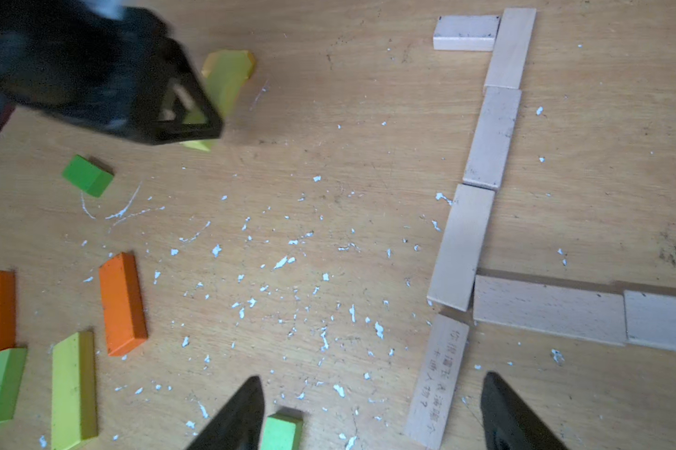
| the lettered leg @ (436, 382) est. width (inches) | 1.0 |
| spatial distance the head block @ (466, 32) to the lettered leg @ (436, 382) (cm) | 29.4 |
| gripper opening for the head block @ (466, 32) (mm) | 33 |
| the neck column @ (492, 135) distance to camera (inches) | 10.3 |
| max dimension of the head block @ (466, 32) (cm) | 5.9 |
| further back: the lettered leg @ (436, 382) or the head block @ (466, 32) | head block |
